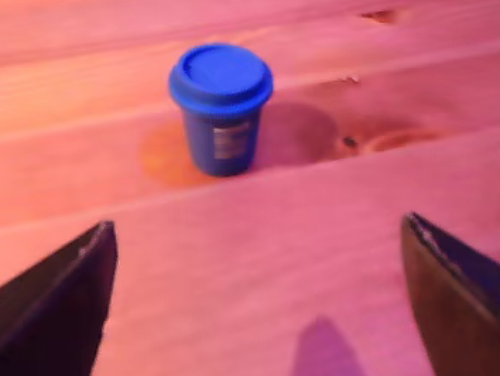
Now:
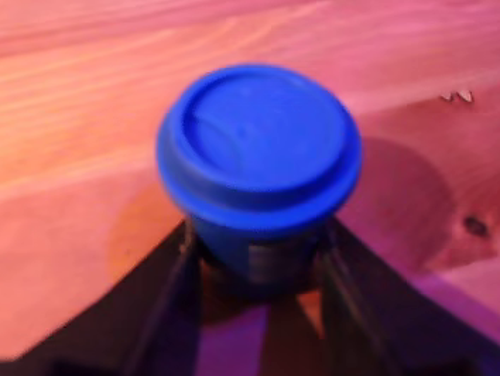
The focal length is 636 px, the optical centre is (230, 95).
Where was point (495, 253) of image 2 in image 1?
[358, 154]
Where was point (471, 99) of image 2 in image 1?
[358, 80]
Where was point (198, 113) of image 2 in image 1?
[191, 63]
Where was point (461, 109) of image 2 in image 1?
[351, 85]
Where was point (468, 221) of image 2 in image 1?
[345, 139]
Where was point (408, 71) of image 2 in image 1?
[322, 65]
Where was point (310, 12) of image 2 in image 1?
[264, 32]
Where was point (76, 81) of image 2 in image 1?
[117, 69]
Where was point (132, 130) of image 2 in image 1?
[151, 94]
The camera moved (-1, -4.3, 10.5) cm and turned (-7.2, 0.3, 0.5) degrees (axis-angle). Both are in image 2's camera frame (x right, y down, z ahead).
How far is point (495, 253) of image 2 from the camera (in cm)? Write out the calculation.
Same point in image 1: (358, 154)
Lens distortion: small
Without the rotation = (358, 154) rotated by (7.2, -0.3, -0.5) degrees = (354, 73)
Parallax in y = 73 − 253 = -180 px
Pixels from centre = 73 − 95 = -22 px
Depth = (focal length × move down − pixels from centre × move ahead) ÷ parallax = (636 × (-4.3) − (-22) × 10.5) ÷ (-180) = (-2734.8 − (-231)) ÷ (-180) = -2503.8 ÷ (-180) = 13.9 cm
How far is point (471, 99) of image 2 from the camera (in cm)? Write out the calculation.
Same point in image 1: (358, 80)
Lens distortion: small
Without the rotation = (358, 80) rotated by (7.2, -0.3, -0.5) degrees = (355, -2)
Parallax in x = 355 − 471 = -116 px
Pixels from centre = 355 − 230 = 125 px
Depth = (focal length × move right − pixels from centre × move ahead) ÷ parallax = (636 × (-1) − 125 × 10.5) ÷ (-116) = (-636 − 1312.5) ÷ (-116) = -1948.5 ÷ (-116) = 16.8 cm
